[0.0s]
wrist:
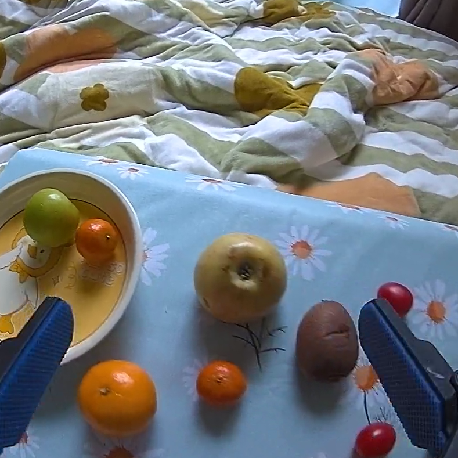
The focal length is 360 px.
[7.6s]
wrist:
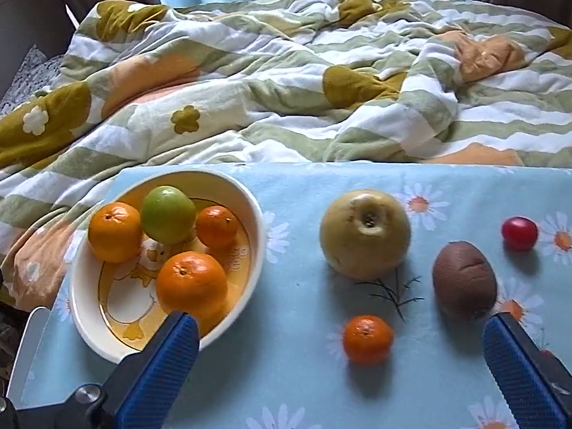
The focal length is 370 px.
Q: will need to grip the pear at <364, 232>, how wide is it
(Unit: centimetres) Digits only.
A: 6.9
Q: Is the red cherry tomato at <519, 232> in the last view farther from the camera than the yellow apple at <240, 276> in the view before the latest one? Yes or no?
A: yes
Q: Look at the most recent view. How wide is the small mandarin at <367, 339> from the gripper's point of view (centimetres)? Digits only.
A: 3.5
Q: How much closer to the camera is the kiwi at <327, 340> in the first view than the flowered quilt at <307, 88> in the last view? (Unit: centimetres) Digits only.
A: 48.5
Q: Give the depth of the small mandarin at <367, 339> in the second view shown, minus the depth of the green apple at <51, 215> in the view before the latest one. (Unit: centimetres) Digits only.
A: -4.8
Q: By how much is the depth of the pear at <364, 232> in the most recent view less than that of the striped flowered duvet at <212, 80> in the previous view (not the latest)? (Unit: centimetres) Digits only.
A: 43.7
